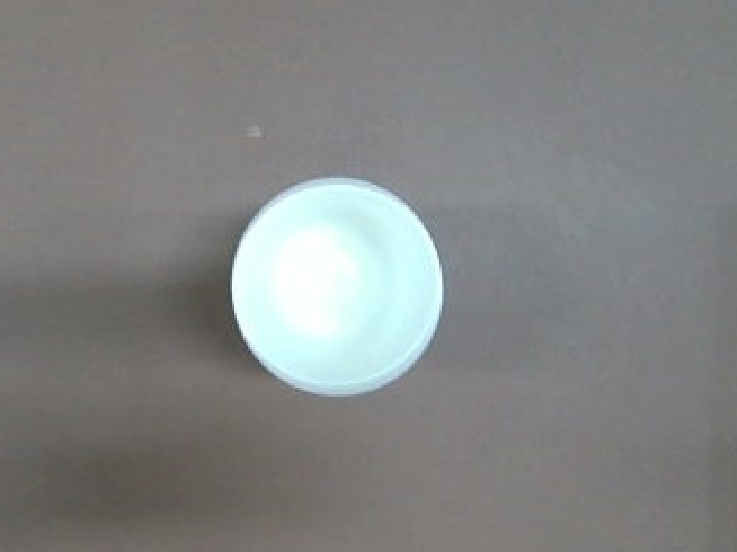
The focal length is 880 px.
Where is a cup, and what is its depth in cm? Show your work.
Location: (339, 282)
Opposite edges: (336, 179), (336, 395)
Size in the image = 395 - 179 = 216 px
True size: about 8.9 cm
Distance = focal length * true size / size in the image = 880 * 8.9 / 216 = 36.3 cm
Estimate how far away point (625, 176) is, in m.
0.38
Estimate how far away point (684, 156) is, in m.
0.38
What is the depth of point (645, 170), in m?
0.38
